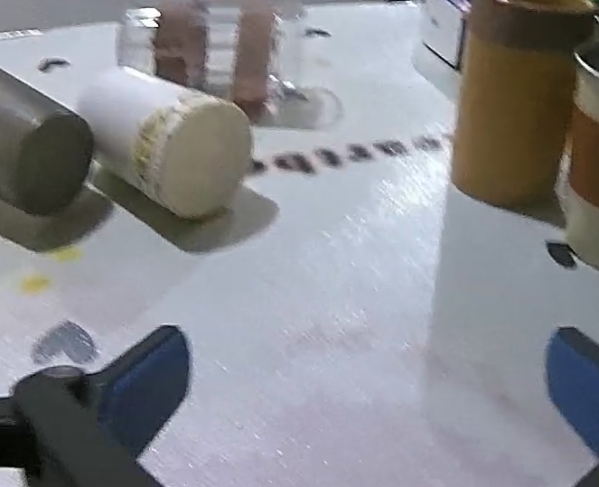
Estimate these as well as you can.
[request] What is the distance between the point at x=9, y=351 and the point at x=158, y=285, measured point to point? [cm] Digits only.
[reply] 7.9
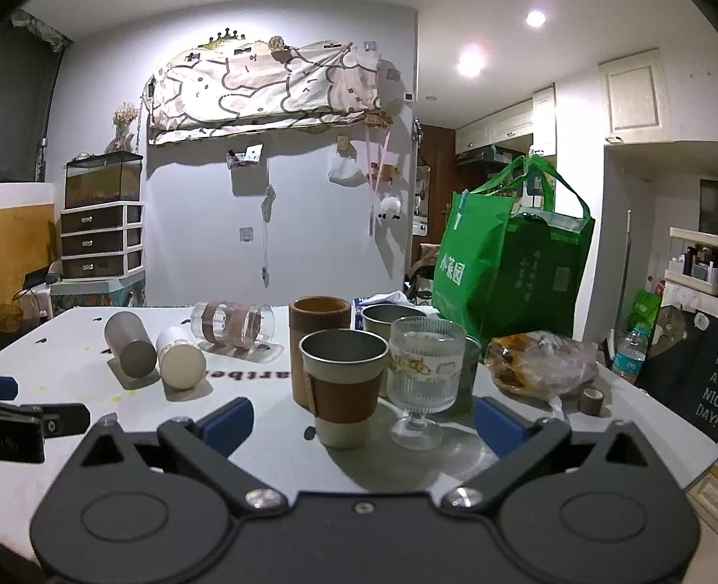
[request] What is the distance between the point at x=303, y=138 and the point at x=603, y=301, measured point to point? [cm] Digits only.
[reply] 171.6
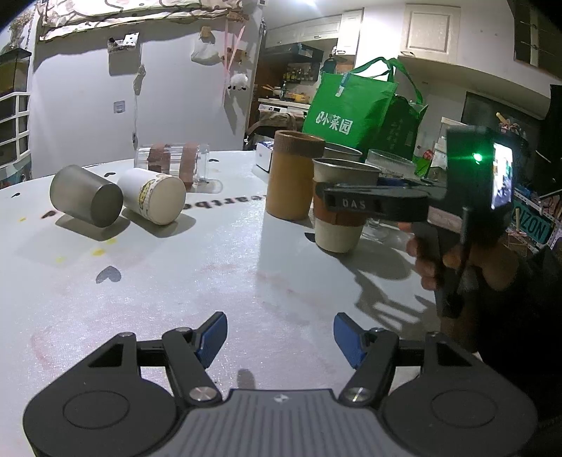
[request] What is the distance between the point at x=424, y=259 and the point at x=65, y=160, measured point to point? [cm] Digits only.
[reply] 136.6
